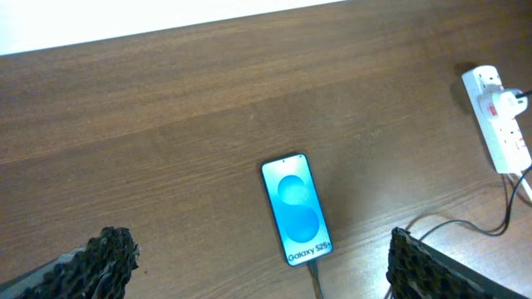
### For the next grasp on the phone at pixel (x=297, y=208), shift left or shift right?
Going by the photo, right.

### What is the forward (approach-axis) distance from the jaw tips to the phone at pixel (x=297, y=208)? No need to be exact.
0.26 m more.

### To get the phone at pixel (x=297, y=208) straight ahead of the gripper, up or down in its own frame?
Go down.

